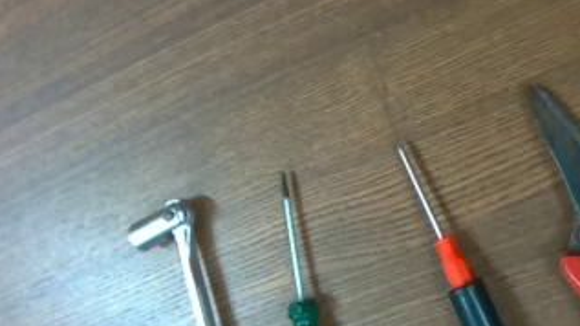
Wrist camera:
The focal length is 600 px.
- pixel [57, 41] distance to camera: 38cm.
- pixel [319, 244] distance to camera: 30cm.
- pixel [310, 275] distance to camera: 30cm.
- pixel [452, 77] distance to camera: 28cm.
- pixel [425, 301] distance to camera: 28cm.
